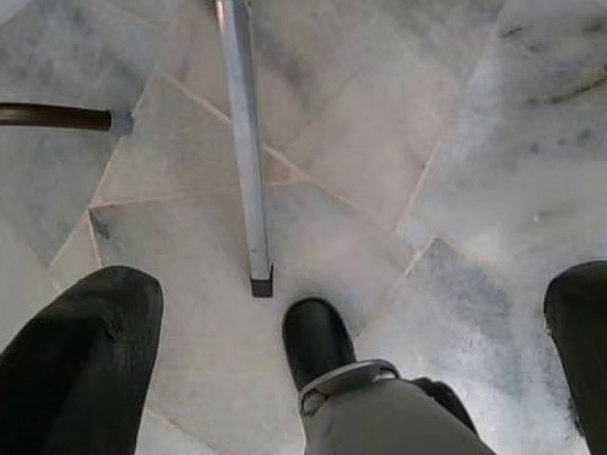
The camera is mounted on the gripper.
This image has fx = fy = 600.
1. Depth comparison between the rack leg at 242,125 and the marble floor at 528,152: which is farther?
the marble floor
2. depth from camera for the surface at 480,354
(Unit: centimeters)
61.2 cm
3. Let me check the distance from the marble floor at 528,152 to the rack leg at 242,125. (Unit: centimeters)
35.7 cm
